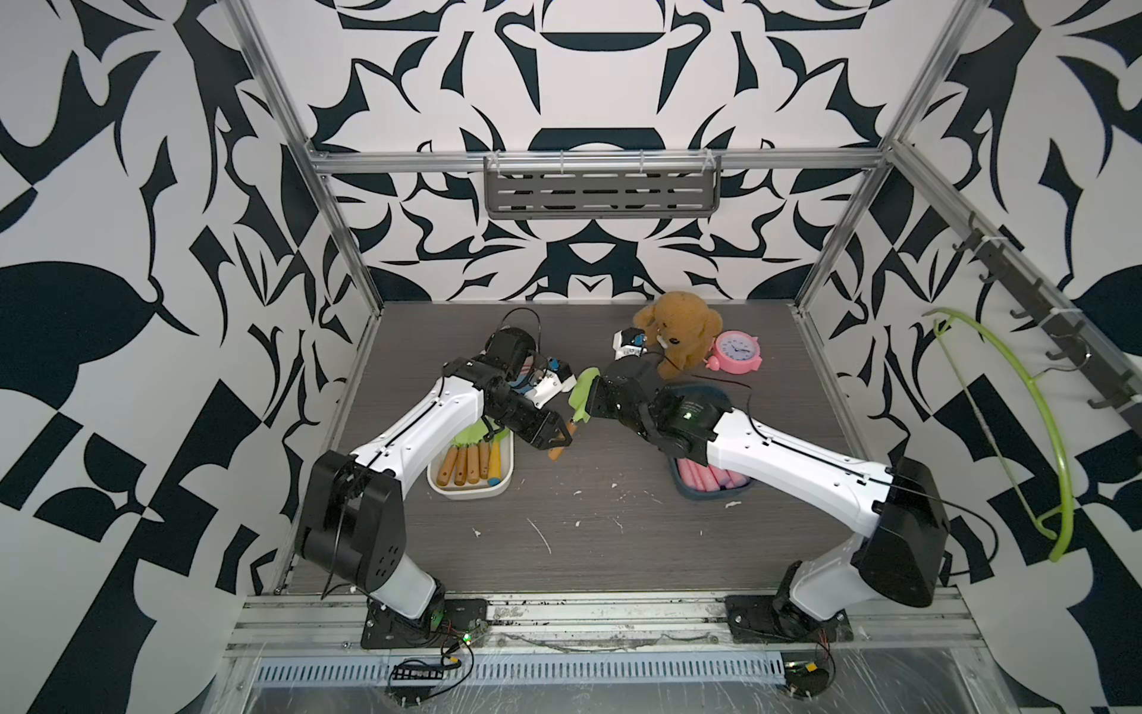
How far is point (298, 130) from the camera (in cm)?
88.8
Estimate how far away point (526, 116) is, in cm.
89.0
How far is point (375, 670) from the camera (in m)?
0.714
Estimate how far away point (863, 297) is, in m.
1.040
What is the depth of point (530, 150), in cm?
94.4
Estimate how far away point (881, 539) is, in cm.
41.6
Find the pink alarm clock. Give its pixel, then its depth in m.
(733, 351), 1.101 m
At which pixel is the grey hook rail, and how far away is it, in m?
(1118, 388), 0.514 m
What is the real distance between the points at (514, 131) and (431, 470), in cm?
69.4
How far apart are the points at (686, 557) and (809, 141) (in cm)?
87.3
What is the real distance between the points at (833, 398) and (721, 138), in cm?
65.5
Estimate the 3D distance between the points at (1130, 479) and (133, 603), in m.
1.250
